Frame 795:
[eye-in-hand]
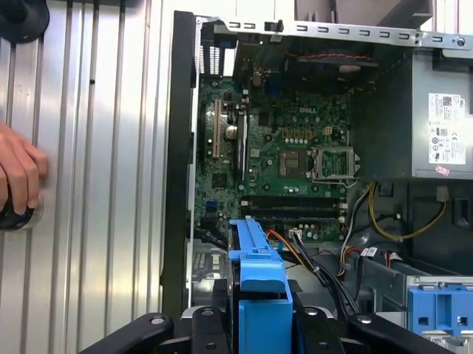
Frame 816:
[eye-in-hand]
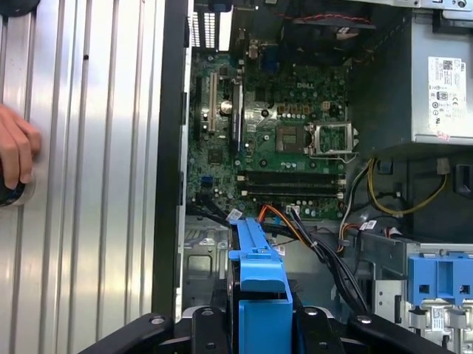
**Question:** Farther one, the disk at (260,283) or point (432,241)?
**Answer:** point (432,241)

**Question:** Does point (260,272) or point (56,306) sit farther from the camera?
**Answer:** point (56,306)

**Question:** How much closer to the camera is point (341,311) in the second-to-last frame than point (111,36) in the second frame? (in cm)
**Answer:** 9.7

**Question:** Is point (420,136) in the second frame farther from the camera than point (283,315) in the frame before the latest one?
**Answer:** yes

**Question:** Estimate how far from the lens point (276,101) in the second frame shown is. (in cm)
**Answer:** 44.1

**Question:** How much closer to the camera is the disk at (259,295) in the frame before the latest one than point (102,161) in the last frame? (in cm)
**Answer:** 31.7

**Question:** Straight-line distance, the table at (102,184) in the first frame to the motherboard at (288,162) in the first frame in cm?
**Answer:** 28.5

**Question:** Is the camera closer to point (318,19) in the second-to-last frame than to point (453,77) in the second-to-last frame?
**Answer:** no

